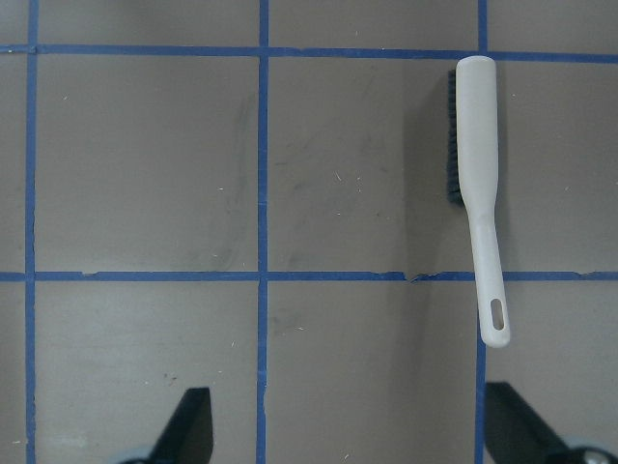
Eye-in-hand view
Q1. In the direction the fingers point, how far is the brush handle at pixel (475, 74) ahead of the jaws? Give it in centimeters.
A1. 28.6 centimeters

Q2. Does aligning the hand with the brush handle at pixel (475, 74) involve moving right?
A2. yep

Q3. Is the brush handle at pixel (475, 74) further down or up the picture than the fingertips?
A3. up

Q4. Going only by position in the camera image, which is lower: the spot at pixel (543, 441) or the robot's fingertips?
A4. the spot at pixel (543, 441)

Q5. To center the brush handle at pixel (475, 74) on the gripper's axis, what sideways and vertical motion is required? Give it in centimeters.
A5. 14.2 centimeters to the right, 18.0 centimeters up

